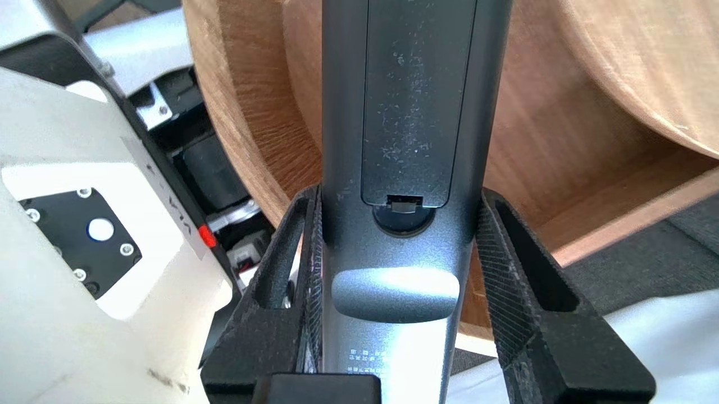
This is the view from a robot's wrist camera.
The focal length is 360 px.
**What's the range from the camera to the point at (350, 256) in centimeters?**
10.3

**From the point at (83, 66), how far is the point at (350, 256) in centimeters?**
28.9

**is the point at (169, 206) closer than 20 centimeters to the camera
Write 1 for yes and 0 for no.**
0

**Can you tell how far the point at (523, 173) is from the camera in centimeters?**
29.5

**What's farther from the viewpoint: the point at (622, 26) or the point at (626, 132)?**
point at (626, 132)

**The point at (234, 270) farther than the point at (83, 66) by in centimeters?**
7.3

